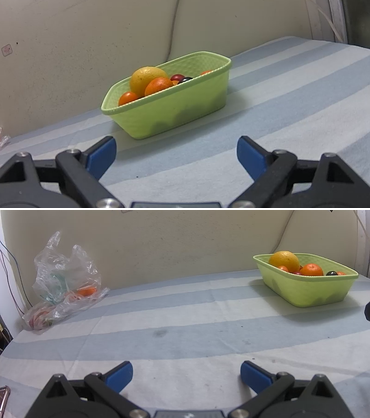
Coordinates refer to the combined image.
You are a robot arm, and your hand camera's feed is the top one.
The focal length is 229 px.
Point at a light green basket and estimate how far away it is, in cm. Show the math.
Pixel: (181, 115)
Edge pixels: (111, 118), (229, 72)
Size in the image = sqrt((229 - 111)^2 + (118 - 72)^2) = 127 px
Real size: about 14.9 cm
Depth = focal length * real size / size in the image = 229 * 14.9 / 127 = 26.9 cm
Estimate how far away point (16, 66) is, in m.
0.469
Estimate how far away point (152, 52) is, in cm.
49.9
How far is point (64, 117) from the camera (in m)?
0.519
